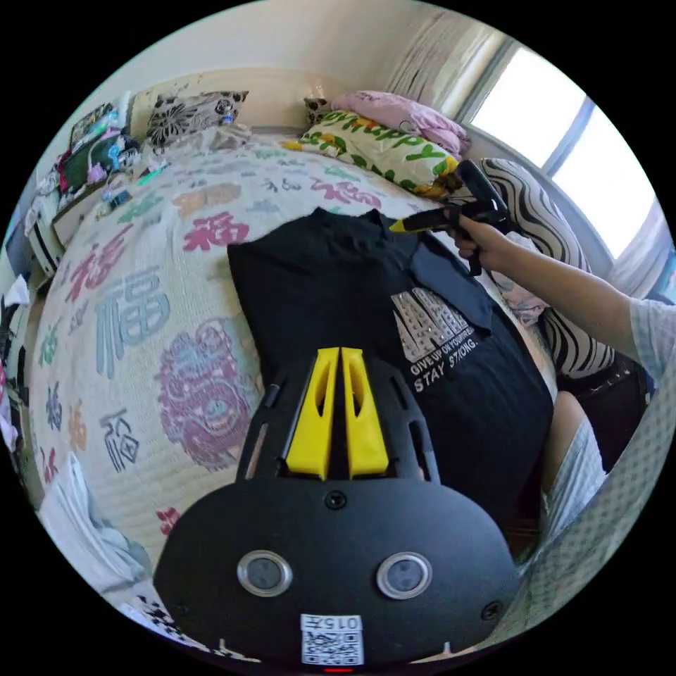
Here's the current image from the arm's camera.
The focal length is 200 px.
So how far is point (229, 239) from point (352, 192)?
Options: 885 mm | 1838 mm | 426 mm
426 mm

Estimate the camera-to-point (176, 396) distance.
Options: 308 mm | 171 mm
171 mm

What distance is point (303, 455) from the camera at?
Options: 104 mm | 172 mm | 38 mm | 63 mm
63 mm

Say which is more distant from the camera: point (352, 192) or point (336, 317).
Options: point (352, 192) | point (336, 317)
point (352, 192)

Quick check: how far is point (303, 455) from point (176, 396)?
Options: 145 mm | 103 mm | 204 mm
204 mm

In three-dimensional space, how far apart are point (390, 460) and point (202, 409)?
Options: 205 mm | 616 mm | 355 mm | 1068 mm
205 mm

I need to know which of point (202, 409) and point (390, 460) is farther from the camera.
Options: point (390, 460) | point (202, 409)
point (202, 409)

